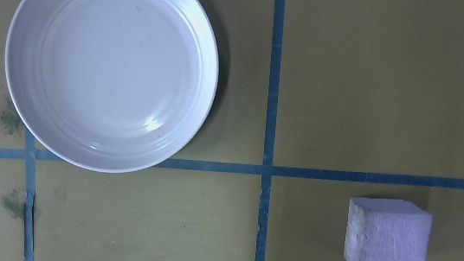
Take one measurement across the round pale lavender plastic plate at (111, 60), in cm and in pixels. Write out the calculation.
Actual span ≈ 19.6 cm
Edges: (5, 64), (217, 64)
Apparent span = 217 - 5 = 212 px
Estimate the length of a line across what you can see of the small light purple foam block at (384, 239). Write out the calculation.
Actual span ≈ 7.6 cm
Edges: (345, 236), (427, 243)
Apparent span = √((427 - 345)² + (243 - 236)²) = 82 px
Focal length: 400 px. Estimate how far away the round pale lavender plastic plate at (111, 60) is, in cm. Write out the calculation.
Depth = focal length · actual span / apparent span = 400 · 19.6 / 212 = 37.0 cm
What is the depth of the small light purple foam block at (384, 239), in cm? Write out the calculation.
Depth = focal length · actual span / apparent span = 400 · 7.6 / 82 = 37.1 cm
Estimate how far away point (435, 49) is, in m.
0.378
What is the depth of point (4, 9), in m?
0.388
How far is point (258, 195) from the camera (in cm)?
40.1
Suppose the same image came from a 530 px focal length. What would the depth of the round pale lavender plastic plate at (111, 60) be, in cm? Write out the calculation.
Depth = focal length · actual span / apparent span = 530 · 19.6 / 212 = 49.0 cm
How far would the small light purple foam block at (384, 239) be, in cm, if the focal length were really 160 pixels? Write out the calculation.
Depth = focal length · actual span / apparent span = 160 · 7.6 / 82 = 14.8 cm
